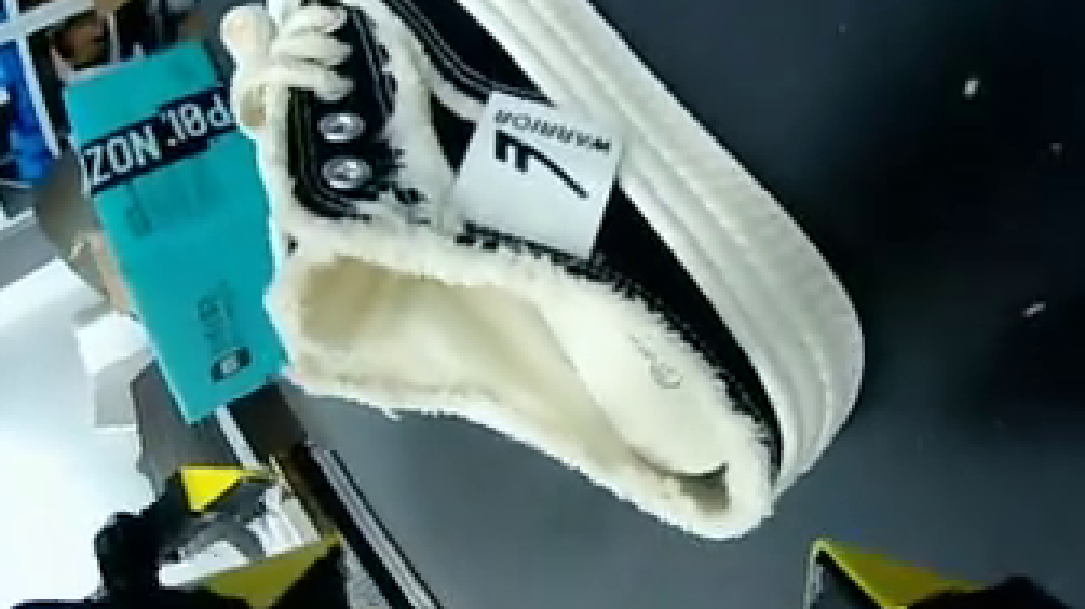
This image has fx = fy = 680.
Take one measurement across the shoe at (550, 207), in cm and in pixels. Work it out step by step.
Actual size ≈ 13.0 cm
Edge pixels: (348, 398), (671, 94)
Size in pixels = √((671 - 348)² + (398 - 94)²) = 444 px
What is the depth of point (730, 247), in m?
0.16
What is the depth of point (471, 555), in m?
0.53
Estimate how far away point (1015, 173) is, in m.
0.12
